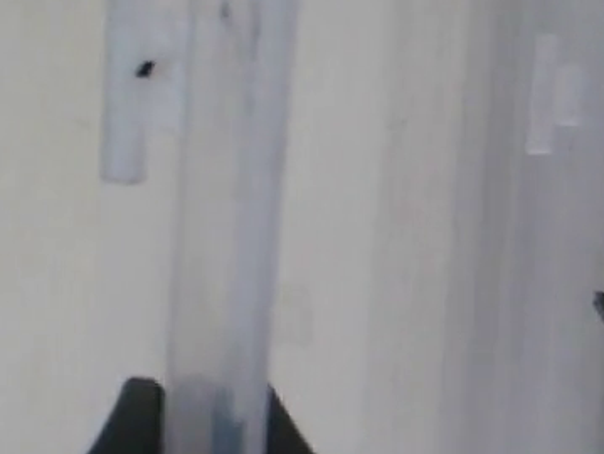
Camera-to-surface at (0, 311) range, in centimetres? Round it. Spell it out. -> Twenty-one centimetres.
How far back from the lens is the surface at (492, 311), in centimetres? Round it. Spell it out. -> Twenty-nine centimetres.
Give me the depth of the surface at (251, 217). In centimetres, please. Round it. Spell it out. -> Twenty-six centimetres.
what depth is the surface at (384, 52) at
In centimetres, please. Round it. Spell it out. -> Twenty-six centimetres.
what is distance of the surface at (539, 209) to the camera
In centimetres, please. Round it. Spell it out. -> Twenty-nine centimetres.
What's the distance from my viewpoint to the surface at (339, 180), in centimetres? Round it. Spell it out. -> Twenty-seven centimetres.
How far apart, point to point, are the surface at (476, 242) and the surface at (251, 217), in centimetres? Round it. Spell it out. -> Eight centimetres.
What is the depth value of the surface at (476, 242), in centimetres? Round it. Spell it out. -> Twenty-nine centimetres.
